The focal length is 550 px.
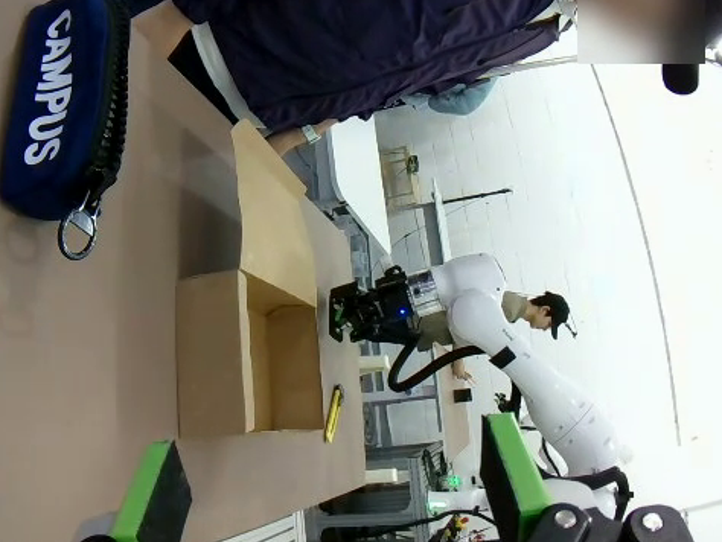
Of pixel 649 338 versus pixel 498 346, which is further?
pixel 649 338

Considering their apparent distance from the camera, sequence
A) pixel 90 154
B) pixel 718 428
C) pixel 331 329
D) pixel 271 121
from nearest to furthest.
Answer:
pixel 90 154 → pixel 271 121 → pixel 331 329 → pixel 718 428

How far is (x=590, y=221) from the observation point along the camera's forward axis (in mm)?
4310

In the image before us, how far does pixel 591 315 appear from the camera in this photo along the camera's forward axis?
4131 mm

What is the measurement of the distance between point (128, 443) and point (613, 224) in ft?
14.568

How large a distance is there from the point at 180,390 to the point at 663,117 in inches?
192.40

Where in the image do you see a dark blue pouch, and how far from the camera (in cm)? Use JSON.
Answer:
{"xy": [64, 81], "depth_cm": 38.8}

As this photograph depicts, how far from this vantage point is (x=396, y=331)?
41.66 inches

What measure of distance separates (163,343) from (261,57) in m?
0.483

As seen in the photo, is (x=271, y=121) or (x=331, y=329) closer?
(x=271, y=121)

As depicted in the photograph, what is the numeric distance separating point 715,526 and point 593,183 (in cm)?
298.3

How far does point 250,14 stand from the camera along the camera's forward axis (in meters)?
0.752

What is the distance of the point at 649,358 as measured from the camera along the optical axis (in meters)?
3.890

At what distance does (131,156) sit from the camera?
56.1cm

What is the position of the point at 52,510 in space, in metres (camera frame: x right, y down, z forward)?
(-0.249, 0.196, 0.370)

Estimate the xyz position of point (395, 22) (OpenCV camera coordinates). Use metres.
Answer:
(0.054, -0.362, 0.748)

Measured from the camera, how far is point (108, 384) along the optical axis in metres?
0.474

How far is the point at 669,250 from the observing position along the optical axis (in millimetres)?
4014
